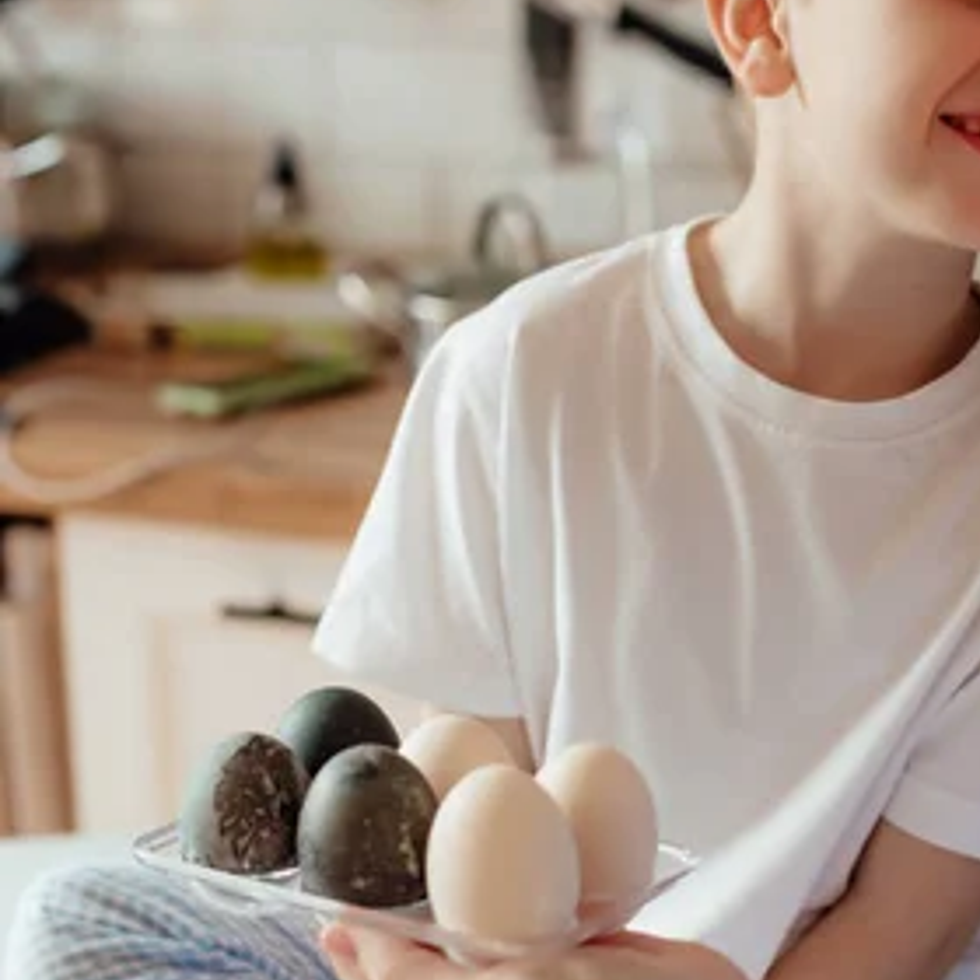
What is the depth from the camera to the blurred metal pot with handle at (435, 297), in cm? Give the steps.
Edge pixels: (370, 327), (530, 201)
Physical size across the view ≈ 19.8 cm
Apparent size = √((530 - 370)² + (327 - 201)²) = 204 px
Focal length ≈ 2730 px
Distance from the camera = focal length · physical size / apparent size = 2730 · 19.8 / 204 = 265.0 cm
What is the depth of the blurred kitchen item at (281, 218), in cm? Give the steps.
Edge pixels: (285, 141), (285, 280)
Physical size across the view ≈ 14.6 cm
Apparent size = 280 - 141 = 139 px
Distance from the camera = focal length · physical size / apparent size = 2730 · 14.6 / 139 = 286.7 cm
